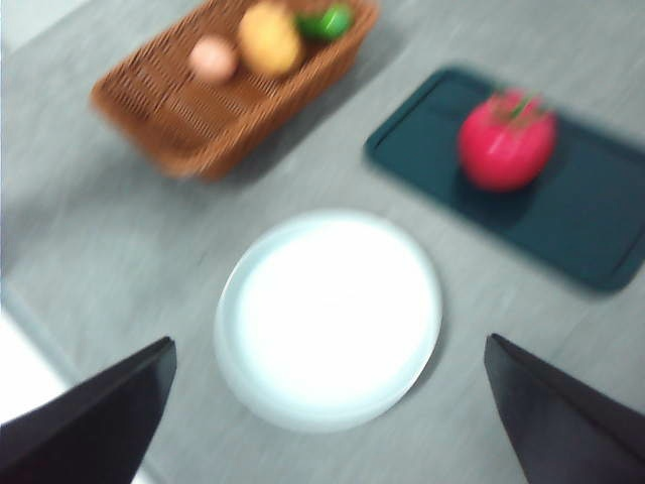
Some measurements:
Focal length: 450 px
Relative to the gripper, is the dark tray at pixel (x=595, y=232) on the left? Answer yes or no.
no

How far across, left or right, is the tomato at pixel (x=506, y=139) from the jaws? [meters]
Close to 0.143 m right.

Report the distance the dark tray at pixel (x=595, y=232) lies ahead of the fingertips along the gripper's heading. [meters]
0.260 m or so.

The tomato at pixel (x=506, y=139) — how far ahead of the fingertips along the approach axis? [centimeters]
I'd say 27.2 cm.

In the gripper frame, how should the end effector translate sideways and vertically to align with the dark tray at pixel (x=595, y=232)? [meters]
It's 0.225 m right and 0.062 m down in the gripper's frame.

